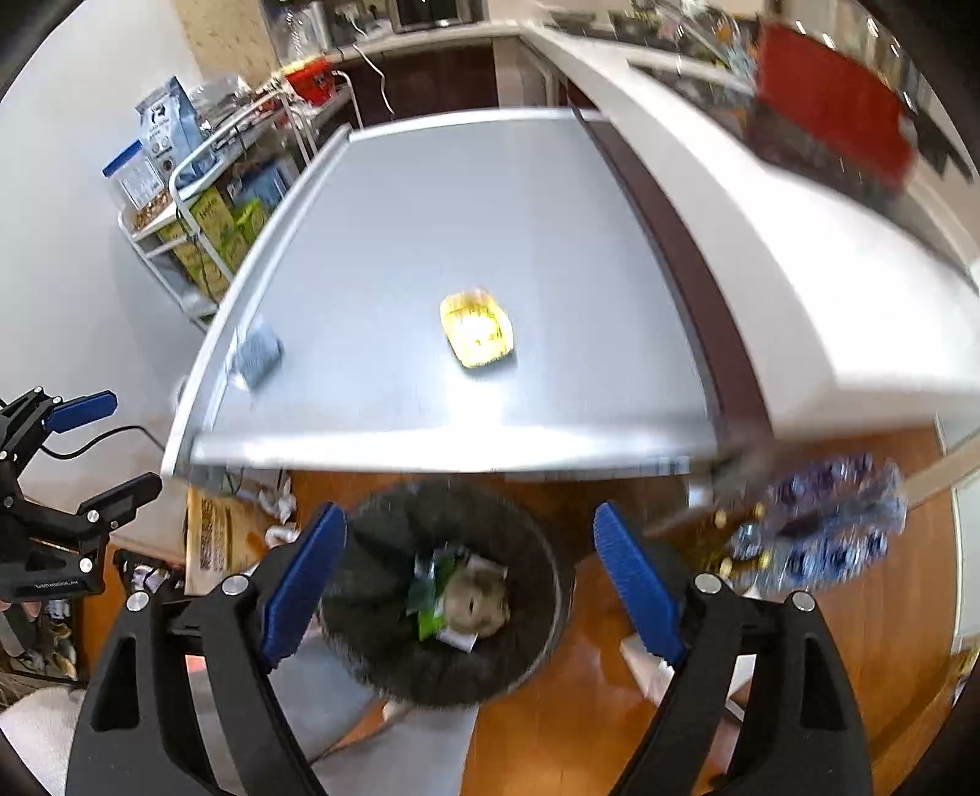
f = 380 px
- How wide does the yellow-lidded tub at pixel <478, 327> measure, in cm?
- Around 4.0 centimeters
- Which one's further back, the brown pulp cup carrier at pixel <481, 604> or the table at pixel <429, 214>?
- The brown pulp cup carrier
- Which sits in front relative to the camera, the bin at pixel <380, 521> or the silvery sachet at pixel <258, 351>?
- The silvery sachet
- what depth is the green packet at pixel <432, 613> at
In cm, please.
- Around 51.9 centimeters
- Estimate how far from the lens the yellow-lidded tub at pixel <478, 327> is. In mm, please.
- Around 228 millimeters
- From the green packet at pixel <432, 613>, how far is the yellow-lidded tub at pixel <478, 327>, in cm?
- Around 46.7 centimeters
